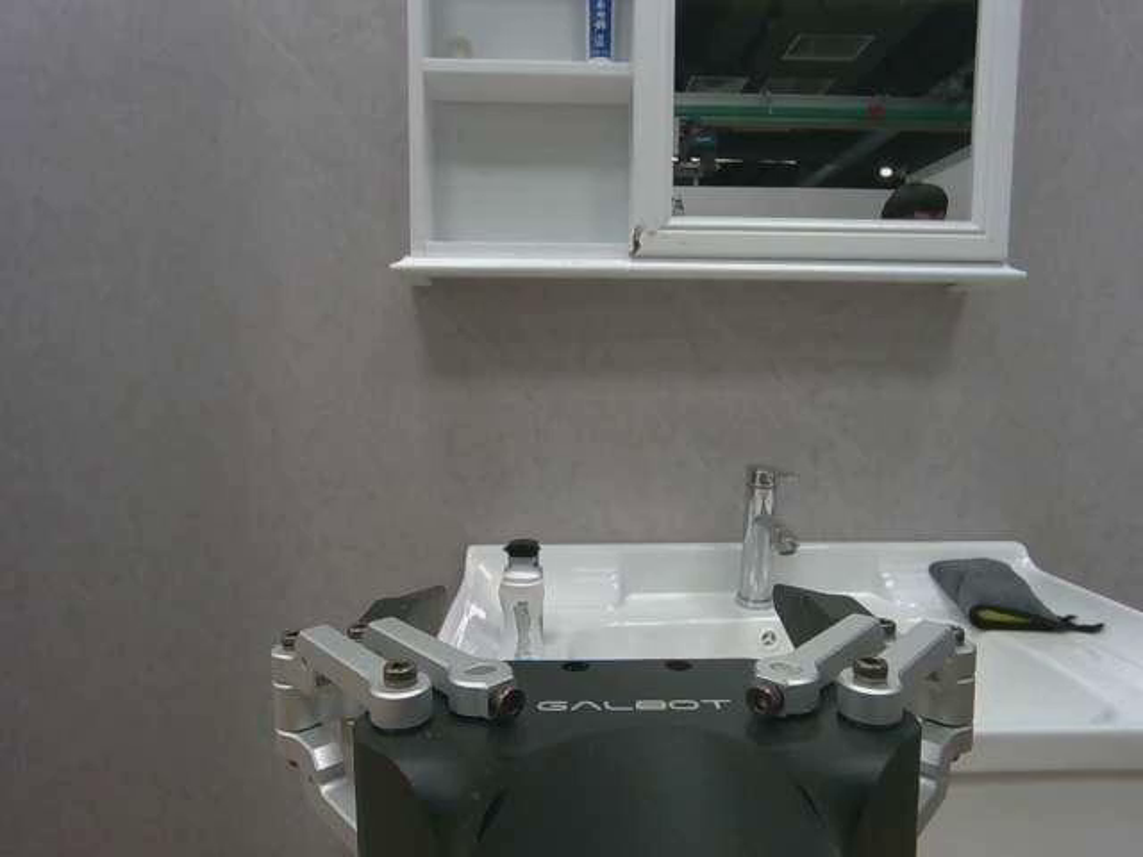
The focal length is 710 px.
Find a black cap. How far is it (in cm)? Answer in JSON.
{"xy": [522, 549], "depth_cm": 66.7}
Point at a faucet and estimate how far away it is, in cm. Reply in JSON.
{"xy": [759, 540], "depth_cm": 92.8}
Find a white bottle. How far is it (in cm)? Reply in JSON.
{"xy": [522, 584], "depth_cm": 65.9}
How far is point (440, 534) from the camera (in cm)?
100.1
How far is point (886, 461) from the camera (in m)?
1.013
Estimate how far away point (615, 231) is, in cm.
96.8
